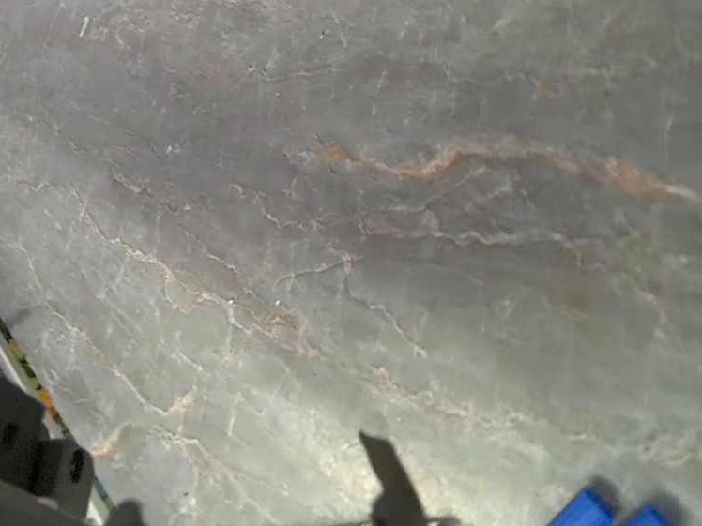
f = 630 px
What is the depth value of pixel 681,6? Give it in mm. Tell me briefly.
I'd say 253 millimetres.
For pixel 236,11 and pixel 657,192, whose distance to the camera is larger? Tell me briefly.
The farther one is pixel 236,11.
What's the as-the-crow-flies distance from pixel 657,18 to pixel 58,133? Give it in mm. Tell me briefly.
414 millimetres
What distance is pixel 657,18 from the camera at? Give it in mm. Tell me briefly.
The depth is 257 millimetres.
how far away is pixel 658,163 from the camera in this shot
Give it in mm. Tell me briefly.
Its depth is about 255 millimetres.
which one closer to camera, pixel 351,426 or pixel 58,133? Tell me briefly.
Pixel 351,426 is closest.
